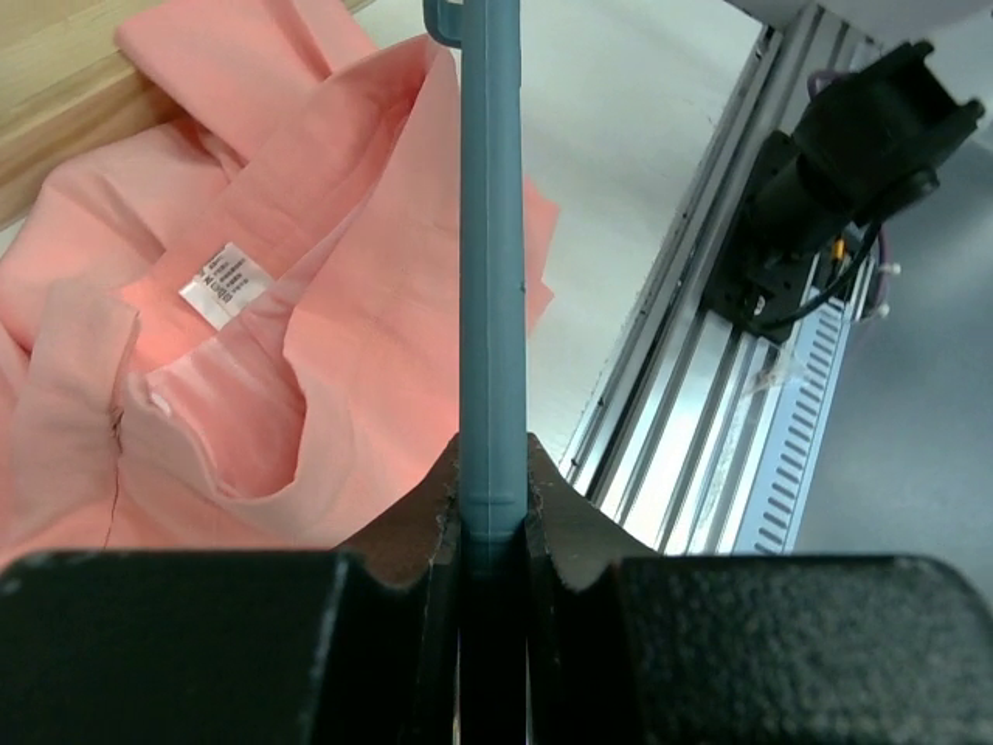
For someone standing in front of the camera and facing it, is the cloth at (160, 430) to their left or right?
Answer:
right
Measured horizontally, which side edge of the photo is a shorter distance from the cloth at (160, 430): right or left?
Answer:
left
